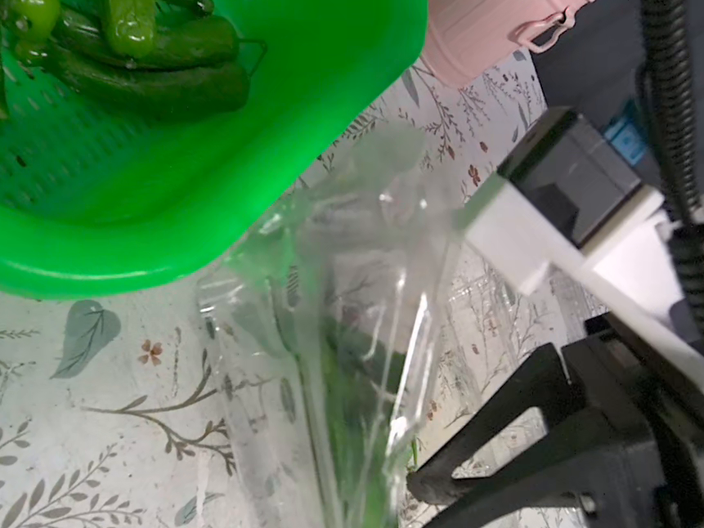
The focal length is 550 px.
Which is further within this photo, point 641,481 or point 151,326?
point 151,326

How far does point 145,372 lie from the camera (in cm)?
22.4

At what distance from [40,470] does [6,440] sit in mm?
15

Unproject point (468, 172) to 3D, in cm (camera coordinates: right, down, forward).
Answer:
(9.5, -6.6, 46.8)

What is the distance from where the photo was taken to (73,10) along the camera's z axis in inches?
9.05

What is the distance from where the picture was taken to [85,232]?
0.13 meters

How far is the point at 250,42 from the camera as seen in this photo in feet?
1.00

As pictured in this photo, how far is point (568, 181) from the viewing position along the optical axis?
0.16m

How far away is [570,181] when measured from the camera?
0.16 meters

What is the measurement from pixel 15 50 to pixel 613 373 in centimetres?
25.1

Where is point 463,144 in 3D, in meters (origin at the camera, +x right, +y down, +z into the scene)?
(0.092, -0.089, 0.476)

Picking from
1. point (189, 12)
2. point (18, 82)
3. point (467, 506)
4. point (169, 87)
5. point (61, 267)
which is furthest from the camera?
point (189, 12)

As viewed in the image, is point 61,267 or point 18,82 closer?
point 61,267

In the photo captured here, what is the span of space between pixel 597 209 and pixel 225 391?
17.0 cm

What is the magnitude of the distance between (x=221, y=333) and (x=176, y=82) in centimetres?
10.5

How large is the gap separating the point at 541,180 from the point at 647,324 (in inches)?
2.13

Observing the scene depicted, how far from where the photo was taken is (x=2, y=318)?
0.637ft

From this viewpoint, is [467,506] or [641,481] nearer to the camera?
[641,481]

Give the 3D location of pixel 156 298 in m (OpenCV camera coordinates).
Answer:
(-0.085, 0.015, 0.238)

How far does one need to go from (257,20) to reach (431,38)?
191mm

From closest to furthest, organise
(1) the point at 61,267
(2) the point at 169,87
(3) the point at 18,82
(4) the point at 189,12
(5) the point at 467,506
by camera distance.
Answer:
(1) the point at 61,267 → (5) the point at 467,506 → (3) the point at 18,82 → (2) the point at 169,87 → (4) the point at 189,12

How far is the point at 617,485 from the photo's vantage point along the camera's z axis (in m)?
0.16

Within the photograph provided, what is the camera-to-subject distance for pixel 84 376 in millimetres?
207
